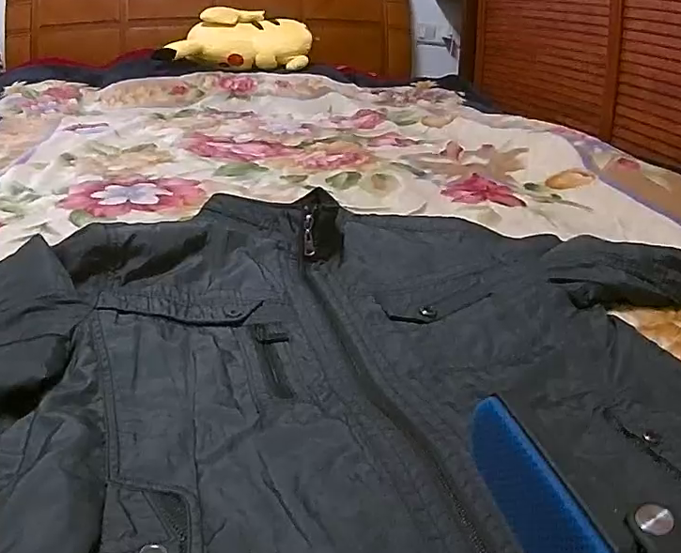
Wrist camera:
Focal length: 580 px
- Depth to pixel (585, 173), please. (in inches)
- 36.3 inches
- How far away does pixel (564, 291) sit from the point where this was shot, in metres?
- 0.539 metres
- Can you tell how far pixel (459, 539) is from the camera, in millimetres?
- 267 millimetres
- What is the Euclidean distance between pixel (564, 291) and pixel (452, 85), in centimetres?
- 145.1 centimetres
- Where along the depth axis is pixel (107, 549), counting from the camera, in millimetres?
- 237 millimetres
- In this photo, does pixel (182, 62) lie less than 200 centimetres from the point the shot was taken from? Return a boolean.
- true
